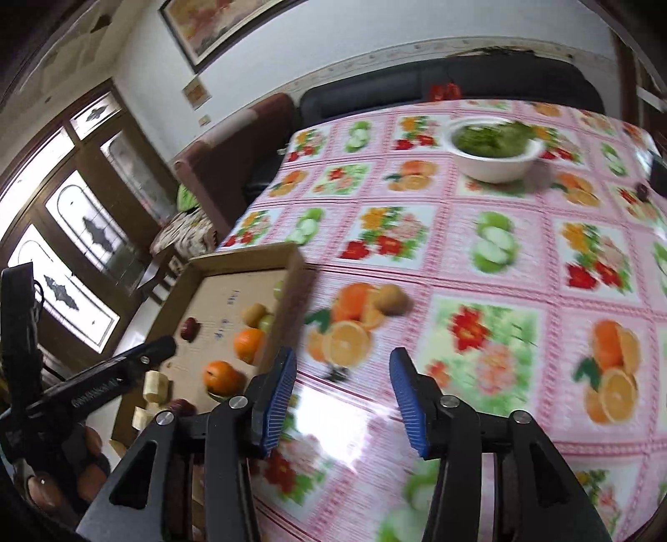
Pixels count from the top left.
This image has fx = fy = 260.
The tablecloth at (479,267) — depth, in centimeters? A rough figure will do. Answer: Approximately 21 centimeters
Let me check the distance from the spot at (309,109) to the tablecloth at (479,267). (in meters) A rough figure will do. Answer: Approximately 1.59 meters
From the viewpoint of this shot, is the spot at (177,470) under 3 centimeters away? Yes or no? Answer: No
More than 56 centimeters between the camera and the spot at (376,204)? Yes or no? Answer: No
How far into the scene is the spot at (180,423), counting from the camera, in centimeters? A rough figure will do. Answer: Approximately 7 centimeters
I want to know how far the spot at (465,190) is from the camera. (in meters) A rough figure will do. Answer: Approximately 0.28 meters
